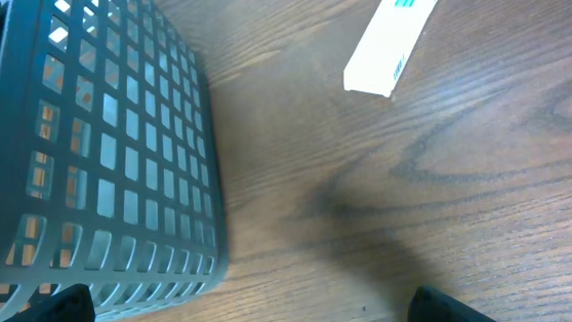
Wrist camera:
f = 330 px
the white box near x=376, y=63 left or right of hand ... Right
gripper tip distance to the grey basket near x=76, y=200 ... 0.146 metres
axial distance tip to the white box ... 0.292 metres
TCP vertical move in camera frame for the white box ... Up
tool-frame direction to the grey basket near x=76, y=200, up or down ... Down
